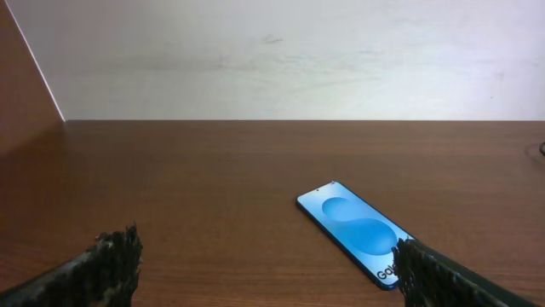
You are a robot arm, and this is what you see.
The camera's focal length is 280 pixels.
What's the distance from my viewpoint to the spot at (x=467, y=107)?
A. 314mm
B. 579mm
B
Estimate the real-world distance between the white wall at (x=272, y=59) and the spot at (x=478, y=126).
A. 142mm
B. 252mm
C. 80mm
D. 448mm
D
In this picture, how far from the camera is the white wall at (x=272, y=59)?
A. 562mm
B. 1969mm
C. 3687mm
D. 1052mm
A
Which is the far one, the spot at (x=358, y=275) or the spot at (x=203, y=120)?
A. the spot at (x=358, y=275)
B. the spot at (x=203, y=120)
B
distance from camera to the spot at (x=148, y=142)?
A. 279mm
B. 553mm
B
How far away does the spot at (x=164, y=155) sit from the point where this was shot?
A. 506mm
B. 265mm
C. 139mm
A
what is distance of the spot at (x=129, y=39) to the camera
A. 347mm
B. 563mm
B
